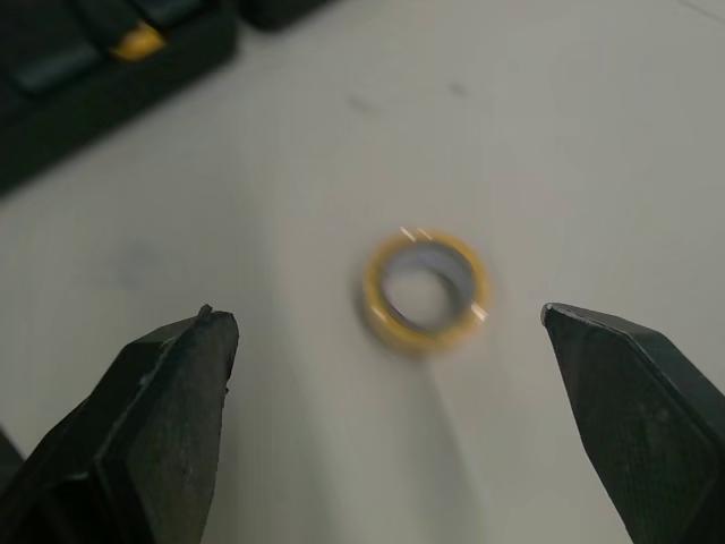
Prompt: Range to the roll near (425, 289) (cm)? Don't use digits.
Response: Sixteen centimetres

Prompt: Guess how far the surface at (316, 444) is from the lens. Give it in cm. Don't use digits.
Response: Fourteen centimetres

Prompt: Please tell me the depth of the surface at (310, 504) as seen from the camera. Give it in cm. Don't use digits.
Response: Thirteen centimetres

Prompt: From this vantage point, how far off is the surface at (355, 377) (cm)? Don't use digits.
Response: Fifteen centimetres

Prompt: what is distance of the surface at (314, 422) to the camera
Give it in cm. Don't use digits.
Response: Fourteen centimetres

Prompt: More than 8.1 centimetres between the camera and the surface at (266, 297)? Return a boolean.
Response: True

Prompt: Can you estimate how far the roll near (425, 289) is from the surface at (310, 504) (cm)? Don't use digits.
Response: Eight centimetres

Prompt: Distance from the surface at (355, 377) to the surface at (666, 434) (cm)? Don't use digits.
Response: Ten centimetres

